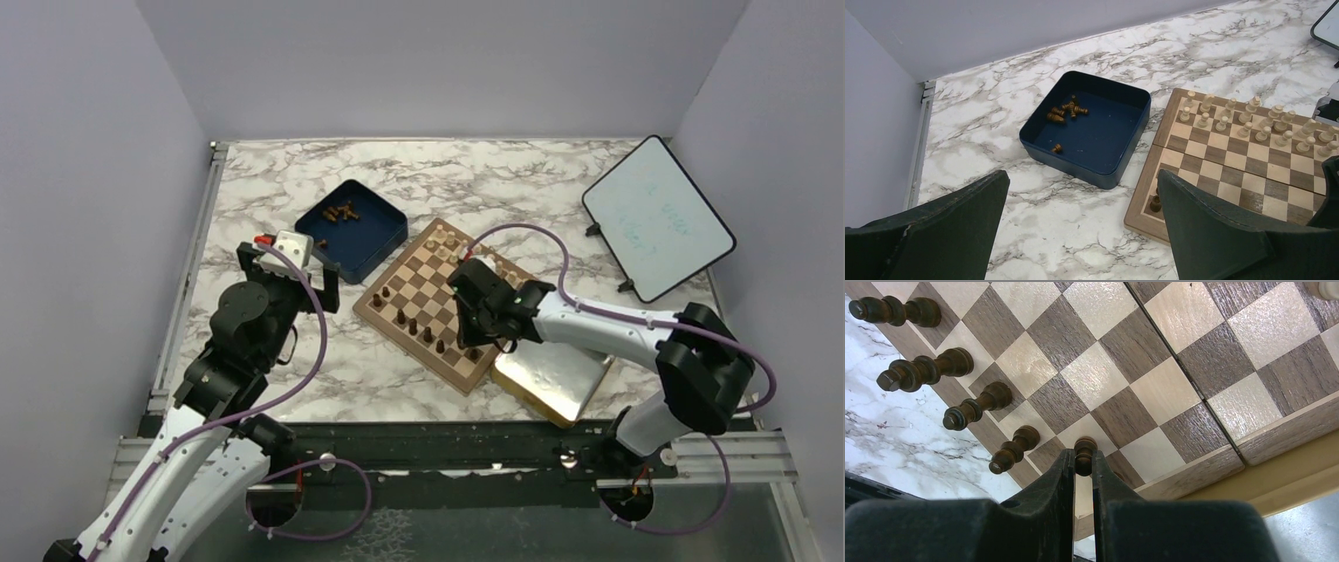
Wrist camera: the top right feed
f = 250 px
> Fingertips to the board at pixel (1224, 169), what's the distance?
around 12.7 inches
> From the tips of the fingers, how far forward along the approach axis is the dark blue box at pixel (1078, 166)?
around 5.6 inches
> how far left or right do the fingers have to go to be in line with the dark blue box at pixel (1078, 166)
left 0.6 inches
